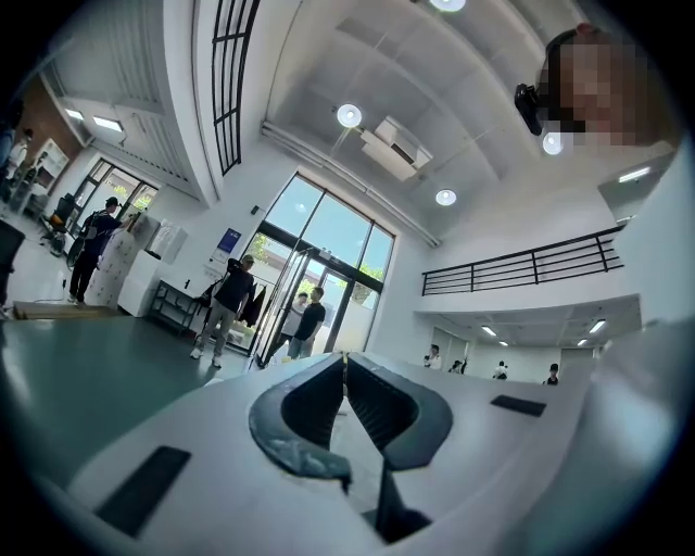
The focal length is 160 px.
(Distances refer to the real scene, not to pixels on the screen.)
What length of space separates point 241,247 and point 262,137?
3.01 m

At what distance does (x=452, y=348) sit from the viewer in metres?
5.50

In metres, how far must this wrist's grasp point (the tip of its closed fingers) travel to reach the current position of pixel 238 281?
2.63

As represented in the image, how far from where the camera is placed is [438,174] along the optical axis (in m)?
4.09

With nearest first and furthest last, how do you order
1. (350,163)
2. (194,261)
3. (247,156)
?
1. (194,261)
2. (247,156)
3. (350,163)

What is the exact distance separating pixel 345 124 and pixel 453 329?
7.25m

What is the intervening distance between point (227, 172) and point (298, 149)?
173.7cm

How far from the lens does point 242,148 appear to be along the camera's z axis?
2.76 meters

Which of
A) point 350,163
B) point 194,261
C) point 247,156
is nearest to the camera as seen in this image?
point 194,261

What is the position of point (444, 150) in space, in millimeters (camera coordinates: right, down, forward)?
(2664, -3359, 3419)

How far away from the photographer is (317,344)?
3554 millimetres

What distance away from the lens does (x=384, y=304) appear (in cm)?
424.7

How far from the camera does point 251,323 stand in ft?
8.48

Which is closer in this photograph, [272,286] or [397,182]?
[272,286]

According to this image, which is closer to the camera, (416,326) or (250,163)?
(250,163)

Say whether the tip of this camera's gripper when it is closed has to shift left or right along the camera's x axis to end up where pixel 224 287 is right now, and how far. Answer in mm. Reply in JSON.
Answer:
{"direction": "left", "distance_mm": 1812}

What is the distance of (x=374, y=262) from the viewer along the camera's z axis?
4707mm

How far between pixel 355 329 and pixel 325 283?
4.652 feet

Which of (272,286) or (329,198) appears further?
(329,198)

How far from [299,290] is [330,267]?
93.9 centimetres

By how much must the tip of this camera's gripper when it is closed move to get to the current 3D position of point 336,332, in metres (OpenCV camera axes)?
(-0.256, 1.362, 3.680)

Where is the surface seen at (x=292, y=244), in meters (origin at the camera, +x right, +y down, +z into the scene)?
(-1.212, -0.658, 3.564)

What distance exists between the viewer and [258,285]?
9.751 ft

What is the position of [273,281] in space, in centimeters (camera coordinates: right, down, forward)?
(-154.0, 16.5, 327.0)

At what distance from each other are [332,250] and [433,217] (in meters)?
4.04

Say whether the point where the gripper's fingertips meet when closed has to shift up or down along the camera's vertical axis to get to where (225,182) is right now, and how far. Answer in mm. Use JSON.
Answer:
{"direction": "up", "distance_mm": 1991}

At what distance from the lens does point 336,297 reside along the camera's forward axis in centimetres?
396.9
